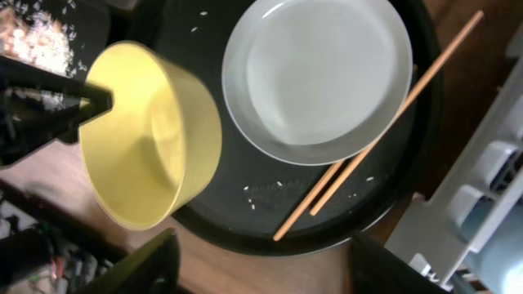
Is it a move to the right to line the TCP up with the yellow bowl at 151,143?
(A) No
(B) Yes
=> A
What forward advance puts the fingertips level with the dark round tray at 265,183?
(A) 20 centimetres
(B) 11 centimetres
(C) 3 centimetres
(D) 6 centimetres
=> A
Is the arm lined up on the dark round tray at 265,183, give or take 5 centimetres?
(A) Yes
(B) No
=> B
